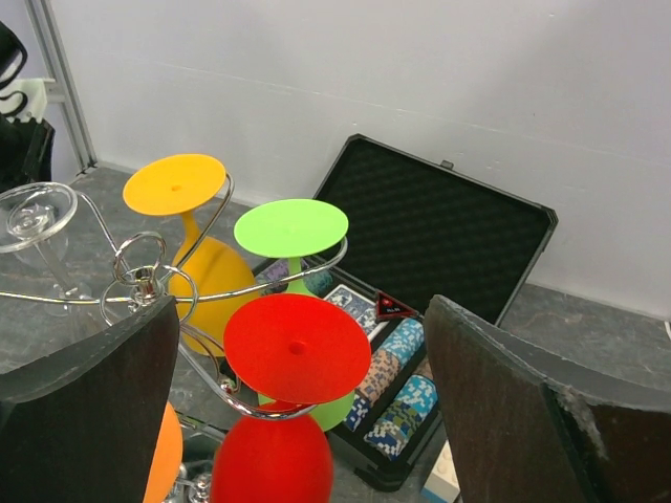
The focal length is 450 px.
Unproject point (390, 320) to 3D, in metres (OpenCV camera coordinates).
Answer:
(0.073, 0.092, 0.614)

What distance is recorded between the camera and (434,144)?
28.43 inches

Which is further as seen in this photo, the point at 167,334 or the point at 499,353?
the point at 167,334

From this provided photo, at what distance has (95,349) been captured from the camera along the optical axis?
0.09 metres

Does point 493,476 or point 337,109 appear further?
point 337,109

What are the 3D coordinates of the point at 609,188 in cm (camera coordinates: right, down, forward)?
(39.5, -9.2, 67.7)

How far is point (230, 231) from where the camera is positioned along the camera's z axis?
2.694 ft

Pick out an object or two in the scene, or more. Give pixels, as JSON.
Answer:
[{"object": "red glass", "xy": [294, 346]}, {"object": "yellow glass", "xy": [173, 183]}]

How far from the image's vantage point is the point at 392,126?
72.7 cm

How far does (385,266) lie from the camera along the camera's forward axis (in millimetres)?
677

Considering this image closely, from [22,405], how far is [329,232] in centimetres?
23.6

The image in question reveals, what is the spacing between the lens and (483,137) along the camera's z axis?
692 mm

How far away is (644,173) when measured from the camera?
65.0cm

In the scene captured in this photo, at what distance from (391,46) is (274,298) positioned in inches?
20.88

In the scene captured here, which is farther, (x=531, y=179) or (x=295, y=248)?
(x=531, y=179)

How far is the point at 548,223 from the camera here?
612 millimetres

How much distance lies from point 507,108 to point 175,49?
55.3 cm

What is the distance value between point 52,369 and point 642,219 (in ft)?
2.59
